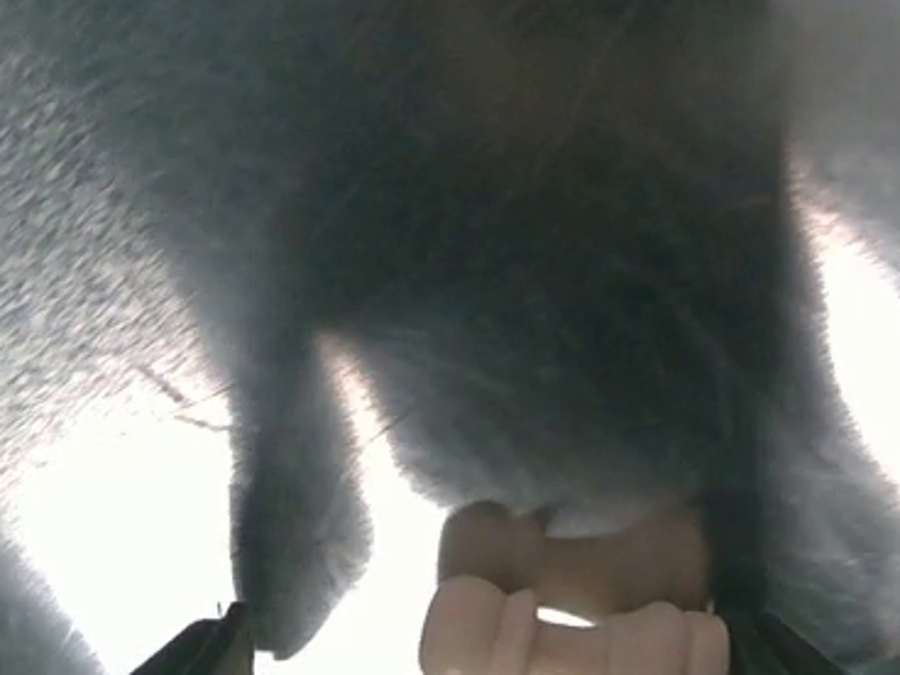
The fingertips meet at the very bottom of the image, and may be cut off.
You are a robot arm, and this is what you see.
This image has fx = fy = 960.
How far would the fingers have to move in a straight line to touch the pale pawn located at 644,671?
Answer:
Approximately 17 millimeters.
